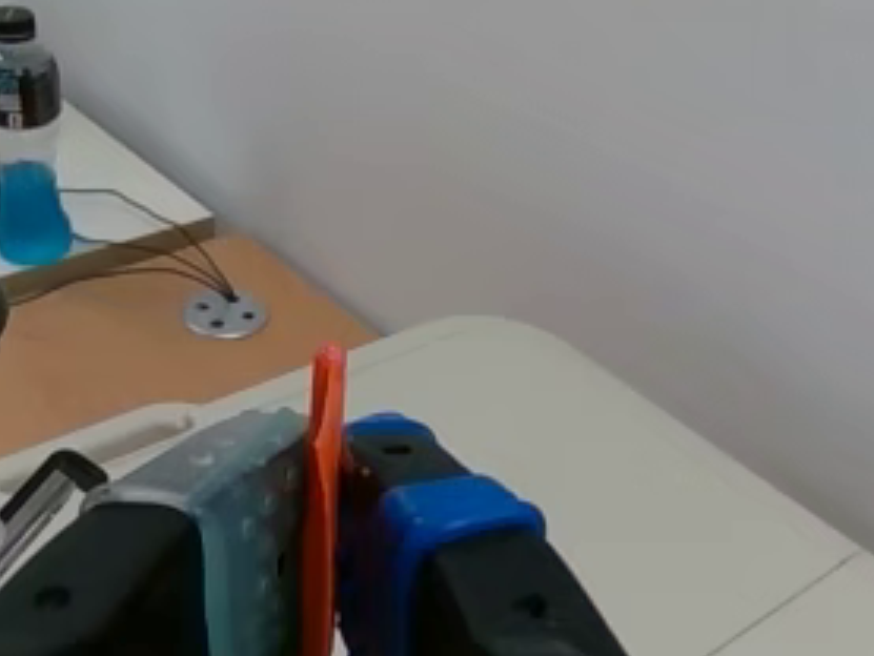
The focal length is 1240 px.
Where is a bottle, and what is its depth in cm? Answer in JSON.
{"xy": [20, 93], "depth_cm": 100.8}
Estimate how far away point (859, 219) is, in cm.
69.9
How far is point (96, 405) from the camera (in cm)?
97.4
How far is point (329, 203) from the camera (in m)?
1.083
